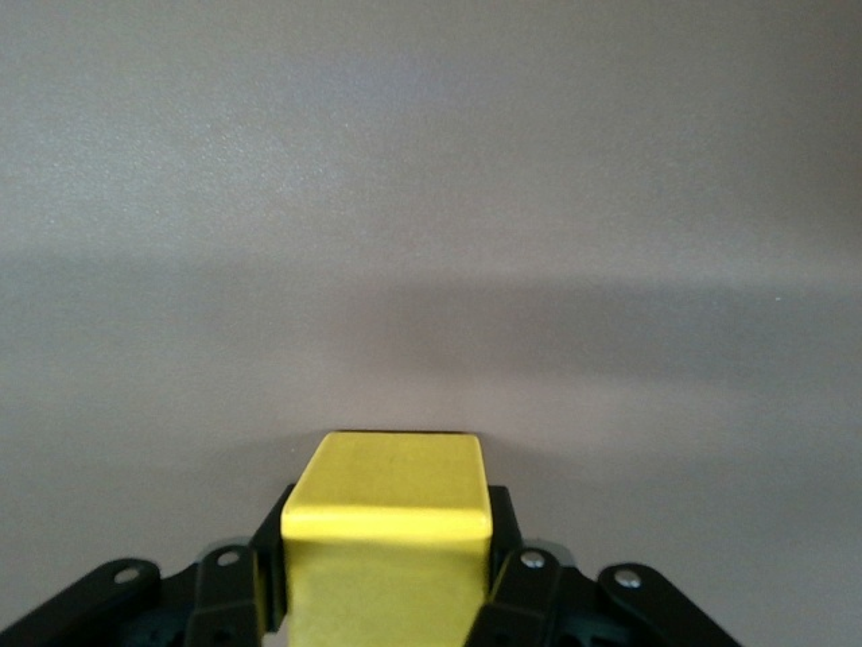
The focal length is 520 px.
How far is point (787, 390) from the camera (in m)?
0.17
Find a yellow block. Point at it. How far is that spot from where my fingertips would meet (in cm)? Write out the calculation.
Where the fingertips would meet: pixel (400, 515), depth ≈ 16.4 cm
Yellow block: pixel (387, 512), depth ≈ 12.4 cm
Forward = object depth − fingertip depth = 12.4 − 16.4 = -4.0 cm
Right of the fingertips ≈ 0.0 cm
Down from the fingertips ≈ -1.5 cm
Straight-line distance = √(forward² + right² + down²) = √((-4.0)² + 0.0² + (-1.5)²) = 4.3 cm
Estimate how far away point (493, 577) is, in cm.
12.1
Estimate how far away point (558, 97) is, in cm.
15.4
